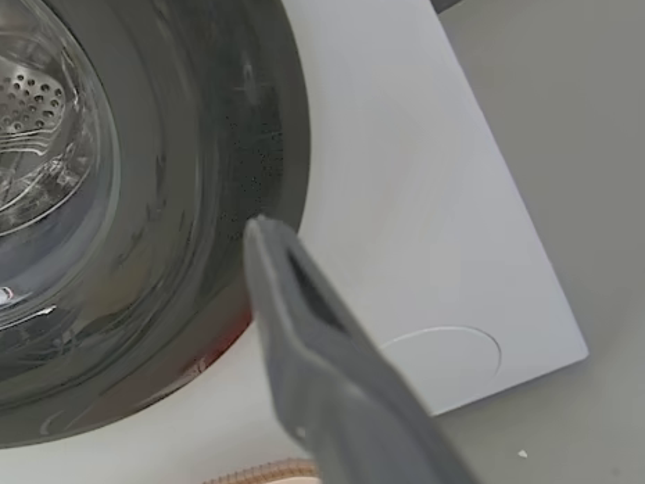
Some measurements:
**What's the distance to the spot at pixel (9, 469) from the camera position?**
The spot at pixel (9, 469) lies at roughly 57.1 cm from the camera.

**Find the distance between the spot at pixel (75, 323) and the camera.**
The distance from the camera to the spot at pixel (75, 323) is 44.3 cm.

**Give the depth of the spot at pixel (604, 135) relative to the camera.**
The spot at pixel (604, 135) appears at a camera distance of 80.0 cm.

**Depth reading at the spot at pixel (505, 415)?**
The distance from the camera to the spot at pixel (505, 415) is 64.6 cm.

**Find the distance between the spot at pixel (332, 20) and the camera.**
The camera's distance to the spot at pixel (332, 20) comes out to 37.2 cm.

**Estimate depth: the spot at pixel (601, 481).**
The camera is separated from the spot at pixel (601, 481) by 58.8 cm.

**Along the viewing direction, how far away is the spot at pixel (151, 140)?**
Seen from the camera, the spot at pixel (151, 140) lies at a depth of 37.0 cm.

**Using depth, how far is the spot at pixel (151, 140) from the spot at pixel (604, 135)?**
The spot at pixel (604, 135) lies at a distance from the spot at pixel (151, 140) of about 56.6 cm.

